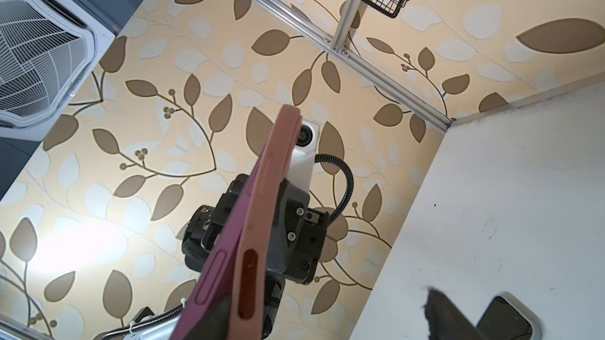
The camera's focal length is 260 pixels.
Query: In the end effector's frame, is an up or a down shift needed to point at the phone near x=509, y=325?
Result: Down
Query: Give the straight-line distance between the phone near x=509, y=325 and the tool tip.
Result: About 14.6 inches
